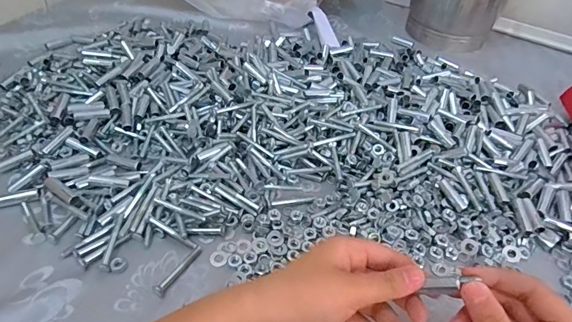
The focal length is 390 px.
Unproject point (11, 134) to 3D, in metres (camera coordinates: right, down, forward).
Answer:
(-0.319, -0.031, 0.450)

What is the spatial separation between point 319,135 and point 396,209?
0.129 m

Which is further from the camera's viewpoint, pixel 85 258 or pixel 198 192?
pixel 198 192

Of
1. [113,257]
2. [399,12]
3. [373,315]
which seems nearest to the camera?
[373,315]

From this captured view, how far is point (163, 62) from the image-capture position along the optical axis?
554mm

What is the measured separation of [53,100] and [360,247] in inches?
16.36

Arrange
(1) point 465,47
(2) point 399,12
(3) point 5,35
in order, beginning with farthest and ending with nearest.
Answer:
1. (2) point 399,12
2. (1) point 465,47
3. (3) point 5,35

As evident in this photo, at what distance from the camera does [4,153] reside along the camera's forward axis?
0.434 m

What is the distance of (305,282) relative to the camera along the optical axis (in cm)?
25.2

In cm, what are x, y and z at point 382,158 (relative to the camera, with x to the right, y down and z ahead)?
(11.0, -0.2, 44.4)

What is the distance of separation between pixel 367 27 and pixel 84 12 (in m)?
0.522

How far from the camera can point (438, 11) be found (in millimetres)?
684

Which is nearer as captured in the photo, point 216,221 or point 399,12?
point 216,221

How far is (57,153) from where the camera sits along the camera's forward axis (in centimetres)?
42.8

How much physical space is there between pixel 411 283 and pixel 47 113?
444 millimetres

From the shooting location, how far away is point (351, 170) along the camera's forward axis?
0.449 meters

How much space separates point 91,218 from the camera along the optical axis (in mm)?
376

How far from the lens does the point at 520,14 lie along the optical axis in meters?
0.778

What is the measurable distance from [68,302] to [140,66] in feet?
1.064

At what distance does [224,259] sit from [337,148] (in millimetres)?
186

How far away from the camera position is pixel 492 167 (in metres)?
0.454

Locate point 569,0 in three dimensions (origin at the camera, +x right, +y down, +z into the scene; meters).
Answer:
(0.534, -0.302, 0.732)

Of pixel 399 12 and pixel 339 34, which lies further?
pixel 399 12
